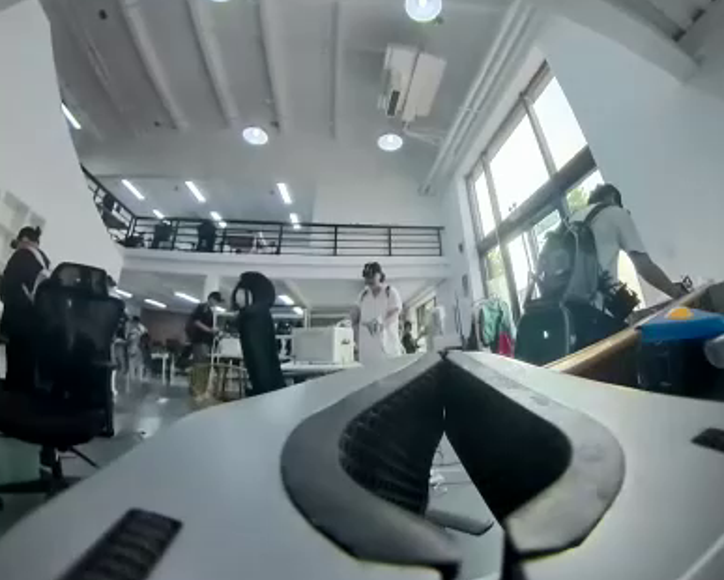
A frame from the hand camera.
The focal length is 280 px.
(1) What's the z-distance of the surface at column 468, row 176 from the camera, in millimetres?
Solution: I'd say 6052 millimetres.
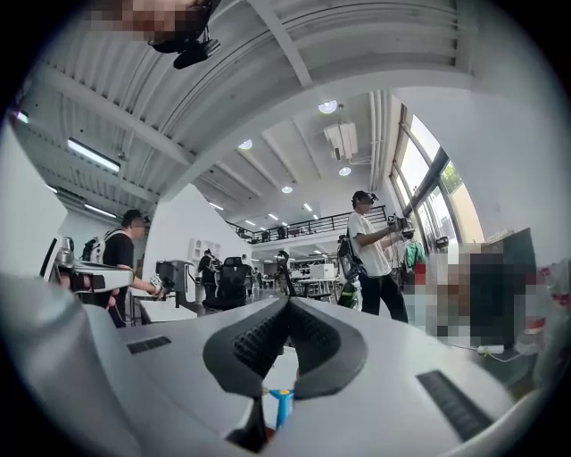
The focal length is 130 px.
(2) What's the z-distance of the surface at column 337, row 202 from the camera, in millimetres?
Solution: I'd say 6826 millimetres.
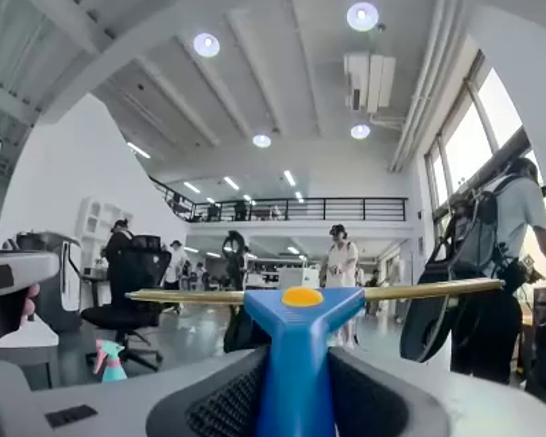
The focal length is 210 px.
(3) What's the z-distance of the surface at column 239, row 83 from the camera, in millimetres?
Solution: I'd say 5804 millimetres.
